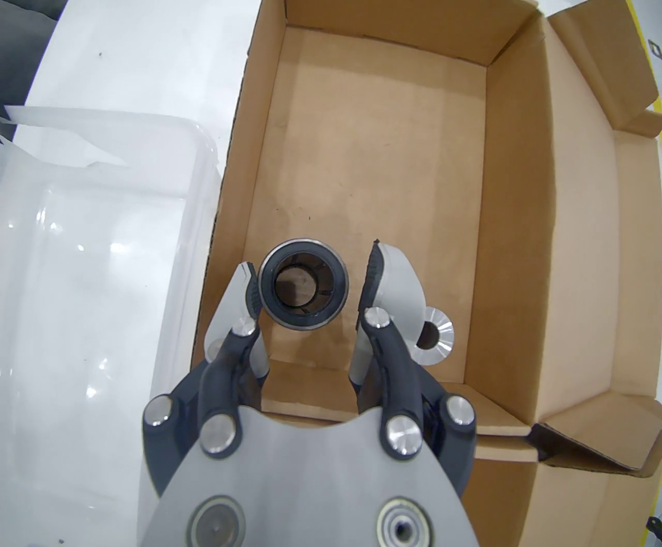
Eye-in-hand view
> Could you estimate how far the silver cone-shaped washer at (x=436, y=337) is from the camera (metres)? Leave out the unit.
0.159
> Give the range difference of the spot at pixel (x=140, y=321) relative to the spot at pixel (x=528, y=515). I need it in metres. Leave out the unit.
0.062
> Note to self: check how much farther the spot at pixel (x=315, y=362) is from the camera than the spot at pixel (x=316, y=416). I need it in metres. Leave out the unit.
0.063
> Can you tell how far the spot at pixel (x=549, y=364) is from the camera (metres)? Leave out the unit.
0.149
